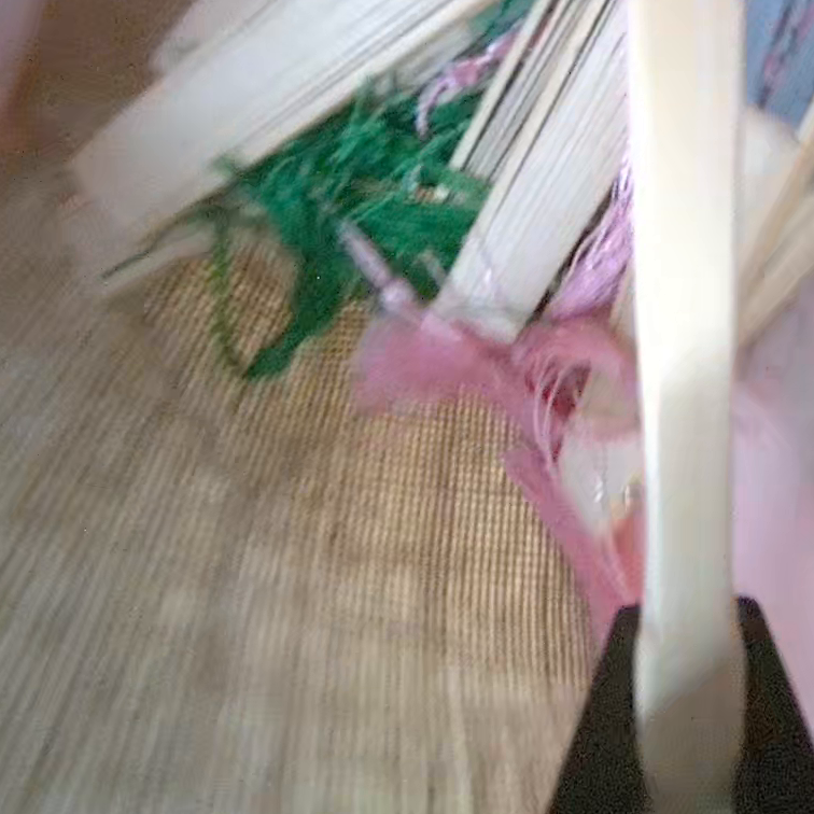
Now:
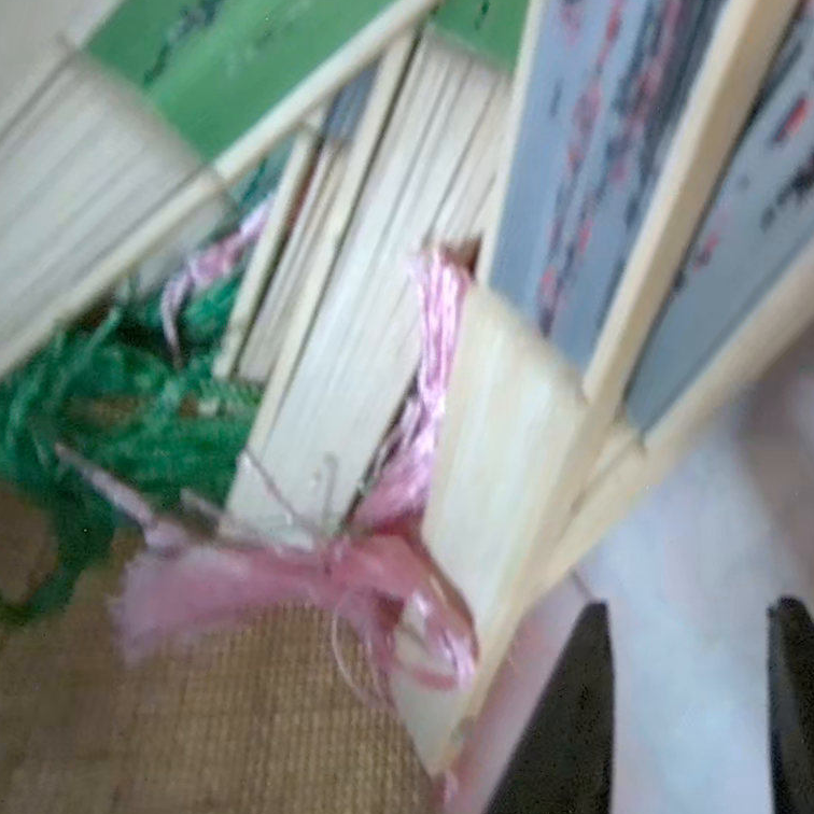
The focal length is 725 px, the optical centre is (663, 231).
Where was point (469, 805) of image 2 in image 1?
[596, 551]
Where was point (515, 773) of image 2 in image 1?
on the gripper
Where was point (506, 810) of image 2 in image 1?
on the gripper
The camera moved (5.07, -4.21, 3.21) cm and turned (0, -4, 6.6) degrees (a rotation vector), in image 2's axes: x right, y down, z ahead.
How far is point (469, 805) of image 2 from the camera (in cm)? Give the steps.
Same point in image 1: (596, 551)
Lens distortion: small, but non-square pixels can throw off triangulation
Estimated depth ≈ 17.0 cm
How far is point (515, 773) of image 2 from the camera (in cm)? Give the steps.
Same point in image 1: it moves with the camera, so can't triangulate
Estimated depth ≈ 6.7 cm
